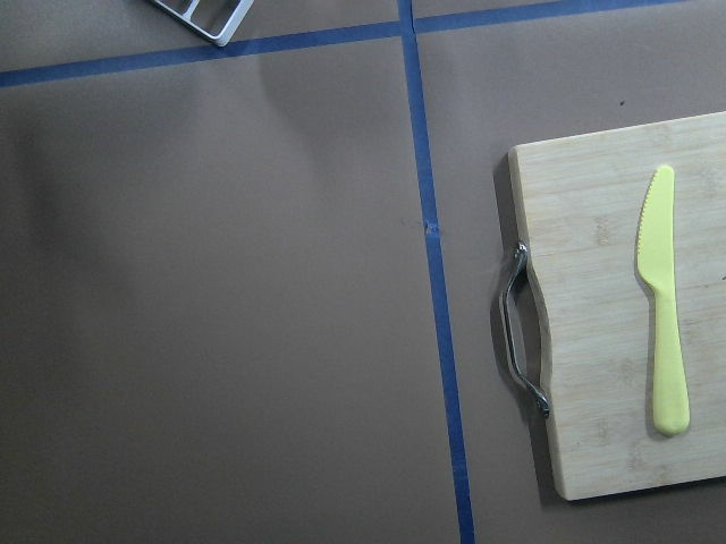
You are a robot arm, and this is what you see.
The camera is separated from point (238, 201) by 35.5 cm.
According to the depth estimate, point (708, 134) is 33.9 cm from the camera.
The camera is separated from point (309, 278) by 35.7 cm.
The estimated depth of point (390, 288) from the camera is 35.7 cm.
